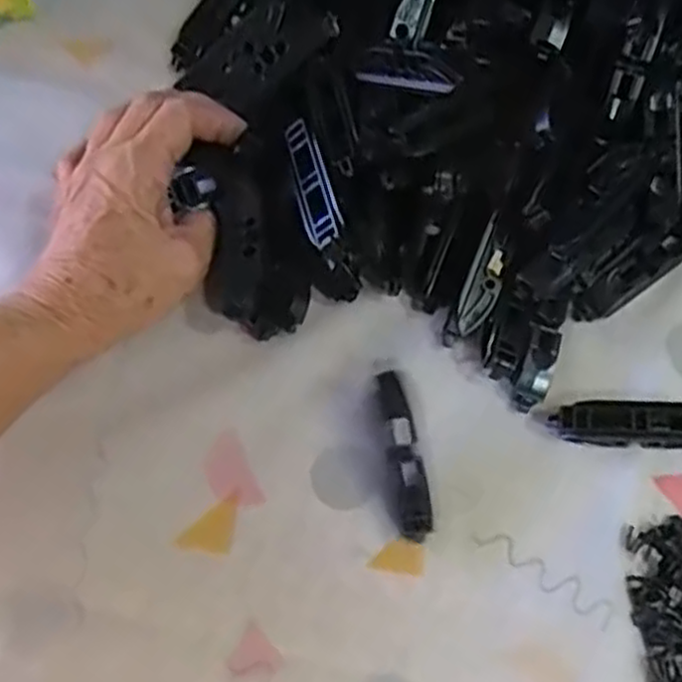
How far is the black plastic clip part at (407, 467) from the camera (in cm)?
35.7
